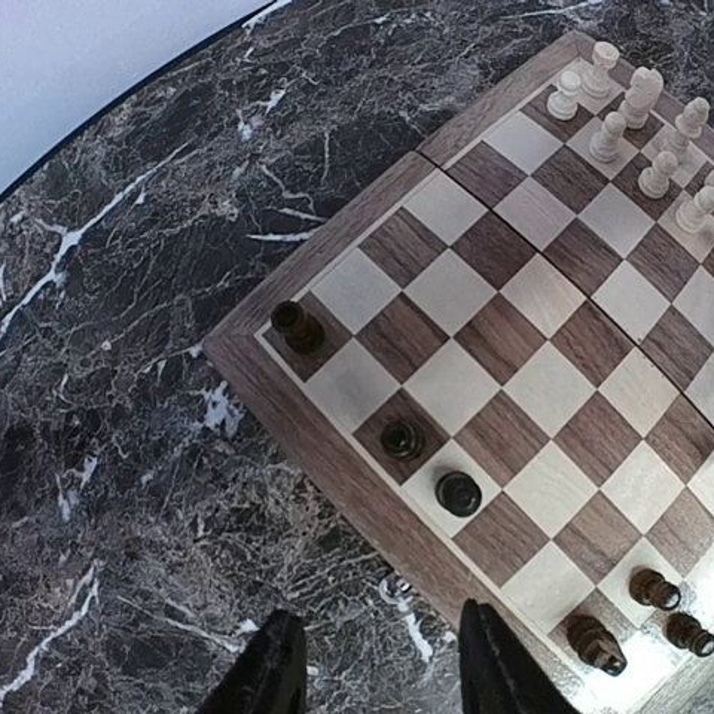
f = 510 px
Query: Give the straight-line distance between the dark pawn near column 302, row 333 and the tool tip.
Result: 0.136 metres
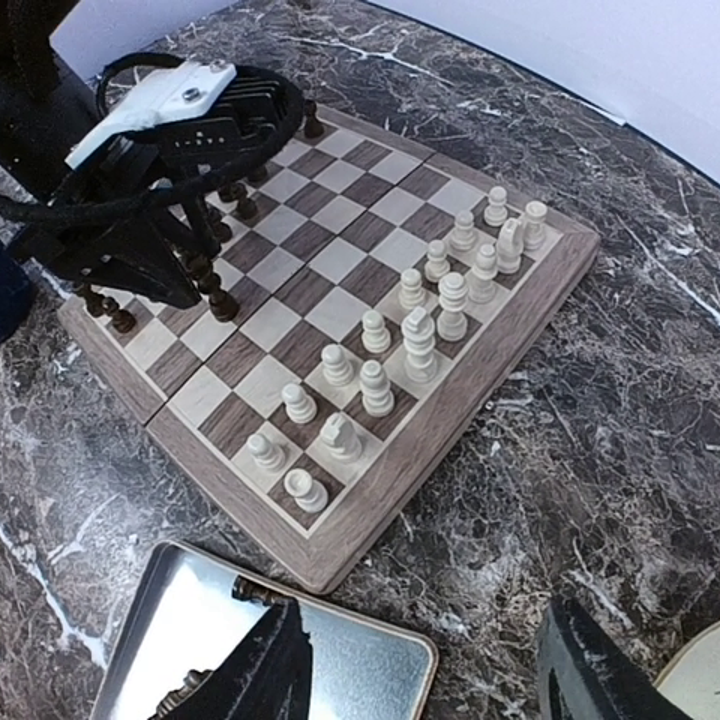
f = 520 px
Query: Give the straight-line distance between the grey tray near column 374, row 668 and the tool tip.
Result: 0.176 metres
